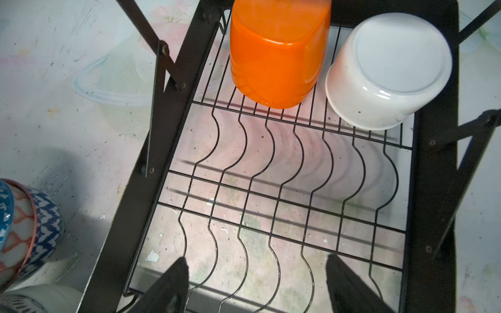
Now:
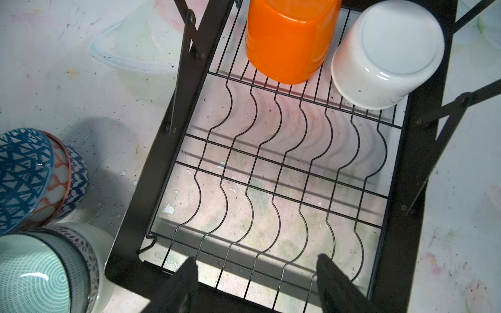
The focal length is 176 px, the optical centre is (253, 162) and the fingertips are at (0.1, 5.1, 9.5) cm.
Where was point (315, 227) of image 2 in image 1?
[322, 270]
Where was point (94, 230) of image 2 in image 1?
[59, 293]
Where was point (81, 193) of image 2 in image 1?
[50, 247]
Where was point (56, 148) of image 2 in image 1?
[20, 199]
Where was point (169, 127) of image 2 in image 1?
[145, 168]
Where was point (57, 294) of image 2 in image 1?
out of view
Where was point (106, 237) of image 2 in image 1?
[73, 299]
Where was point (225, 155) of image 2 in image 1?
[214, 190]
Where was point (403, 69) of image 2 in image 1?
[406, 86]
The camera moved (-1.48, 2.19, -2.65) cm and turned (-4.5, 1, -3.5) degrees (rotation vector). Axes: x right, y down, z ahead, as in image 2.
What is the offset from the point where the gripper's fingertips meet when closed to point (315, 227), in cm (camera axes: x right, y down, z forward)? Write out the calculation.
In image 1: (322, 270)
Lens distortion: small
Corrected for the turn = (322, 270) rotated by (4.5, -1, 3.5) degrees = (310, 255)
Parallax in y = 255 − 227 = 28 px
Pixels from centre = 255 − 162 = 93 px
Depth = (focal length × move down − pixels from centre × move ahead) / parallax = (176 × 2.19 − 93 × (-2.65)) / 28 = (385.44 − (-246.45)) / 28 = 631.89 / 28 = 22.6 cm
Right of the camera ≈ 7.9 cm
Down from the camera ≈ 7.7 cm
Offset = (right, down, depth) − fingertips = (7.9, 7.7, 22.6) − (0.1, 5.1, 9.5) = (7.8, 2.6, 13.1) cm
Is that point where the fingertips would close? no
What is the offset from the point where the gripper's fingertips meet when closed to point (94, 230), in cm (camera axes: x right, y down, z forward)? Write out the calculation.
In image 1: (59, 293)
Lens distortion: small
Corrected for the turn = (59, 293) rotated by (4.5, -1, 3.5) degrees = (55, 263)
Parallax in x = 55 − 94 = -39 px
Pixels from centre = 55 − 253 = -198 px
Depth = (focal length × move right − pixels from centre × move ahead) / parallax = (176 × (-1.48) − (-198) × (-2.65)) / (-39) = (-260.48 − 524.7) / (-39) = -785.18 / (-39) = 20.1 cm
Right of the camera ≈ -18.2 cm
Down from the camera ≈ 7.2 cm
Offset = (right, down, depth) − fingertips = (-18.2, 7.2, 20.1) − (0.1, 5.1, 9.5) = (-18.3, 2.1, 10.6) cm
Is that point where the fingertips would close? no
